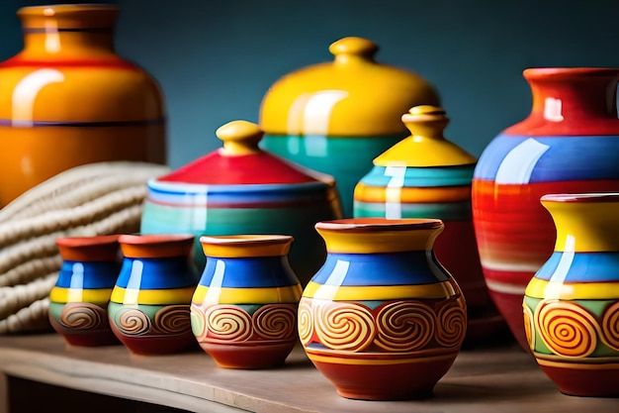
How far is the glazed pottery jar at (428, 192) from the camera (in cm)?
149.2
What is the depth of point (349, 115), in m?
1.64
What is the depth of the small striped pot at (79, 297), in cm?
154.0
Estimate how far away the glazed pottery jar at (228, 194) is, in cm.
152.1
